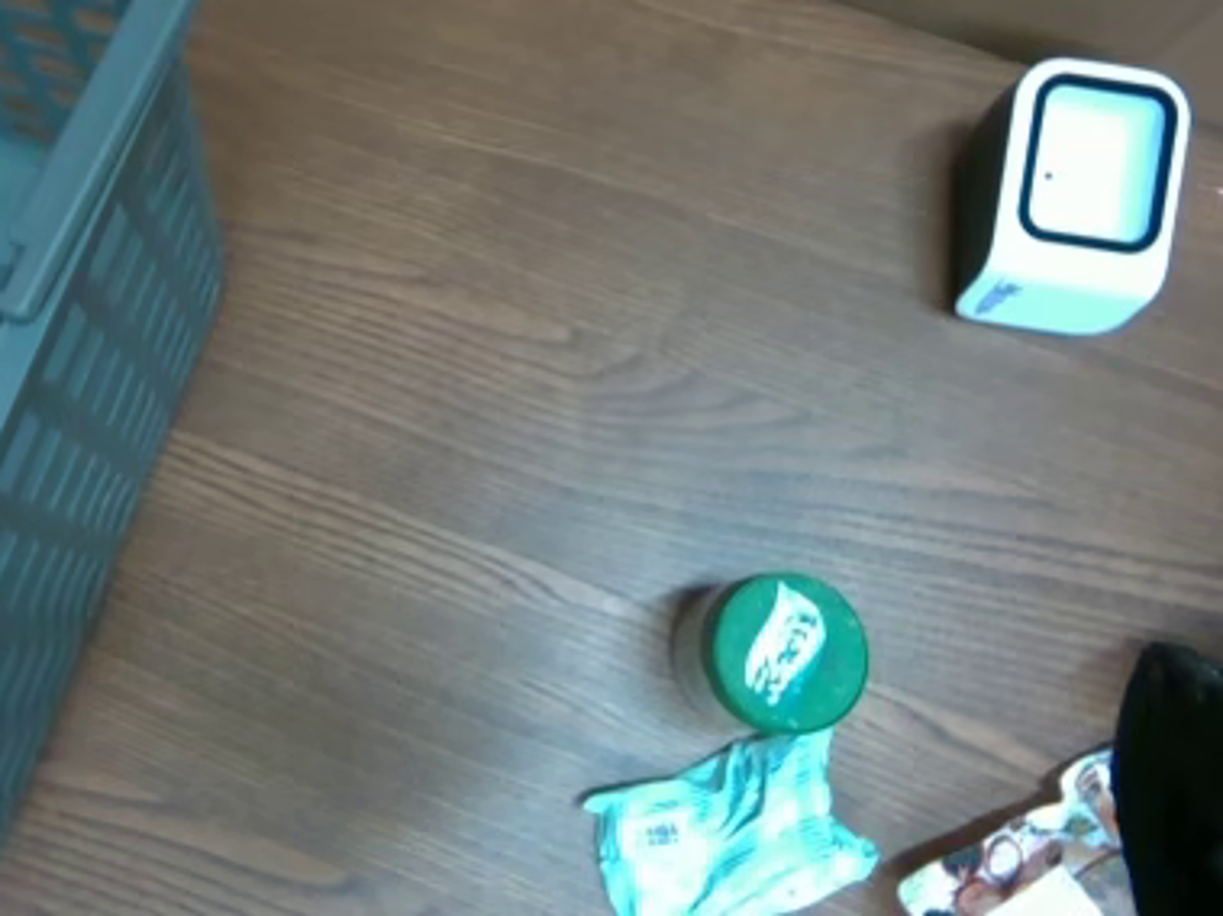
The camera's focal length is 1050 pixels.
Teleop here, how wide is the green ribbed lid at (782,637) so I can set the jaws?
6.8 centimeters
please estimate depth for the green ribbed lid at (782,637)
43.5 centimeters
